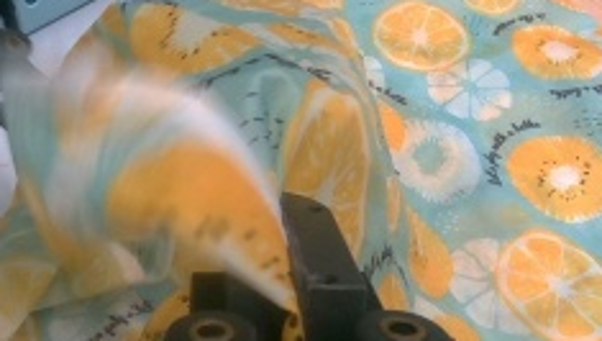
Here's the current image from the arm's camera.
<question>Which is nearer to the camera, would you say: the spot at pixel (172, 332) or the spot at pixel (523, 306)?</question>
<answer>Closer: the spot at pixel (172, 332)</answer>
<question>Which is nearer to the camera, would you say: the spot at pixel (457, 219) or the spot at pixel (541, 65)?</question>
<answer>Closer: the spot at pixel (457, 219)</answer>
<question>Which is nearer to the camera, would you say: the spot at pixel (534, 39) or the spot at pixel (185, 337)?</question>
<answer>Closer: the spot at pixel (185, 337)</answer>
<question>Is the camera more than 50 cm away from the spot at pixel (482, 98)? Answer yes or no.</question>
<answer>No</answer>
<question>How far apart, point to point, are the spot at pixel (172, 332) and the spot at pixel (482, 98), in cm?</question>
<answer>That's roughly 25.6 cm.</answer>
<question>Give an estimate of the distance between the spot at pixel (185, 337) and the spot at pixel (541, 65). [cm]</question>
<answer>My estimate is 28.4 cm.</answer>
